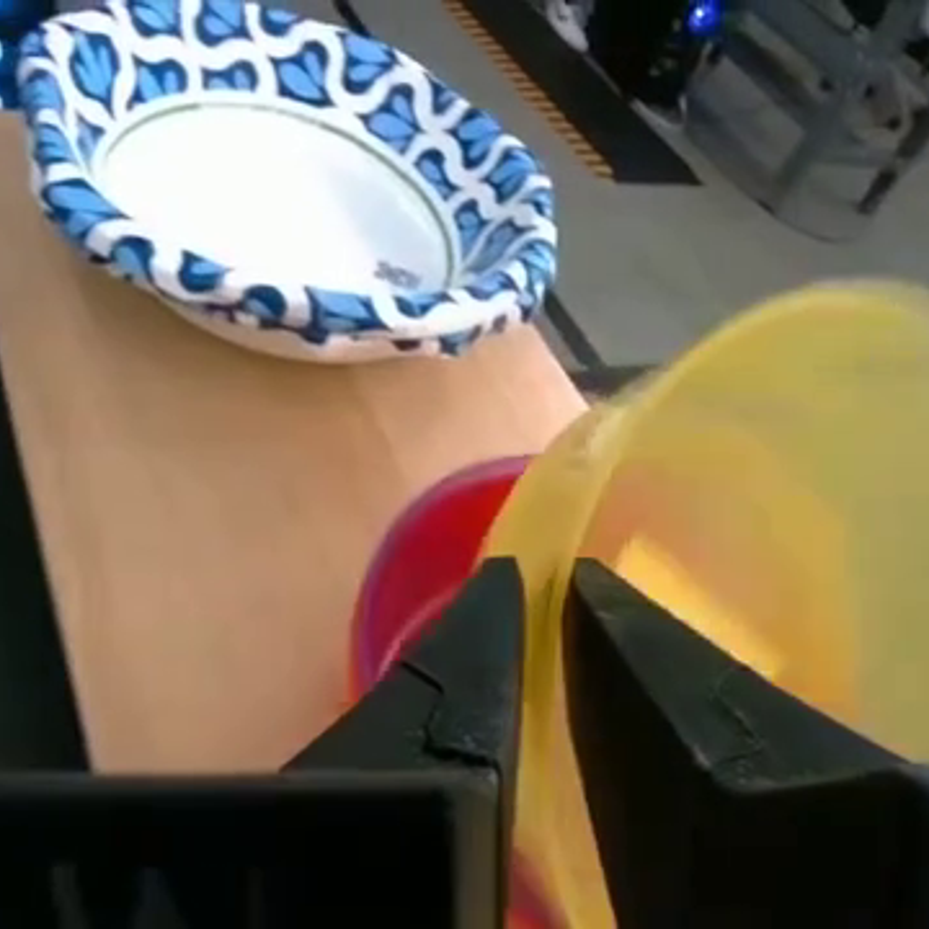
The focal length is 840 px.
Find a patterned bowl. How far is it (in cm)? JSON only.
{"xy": [272, 171], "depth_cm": 31.8}
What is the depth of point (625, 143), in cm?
276.7
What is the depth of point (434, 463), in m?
0.27
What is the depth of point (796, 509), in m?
0.15
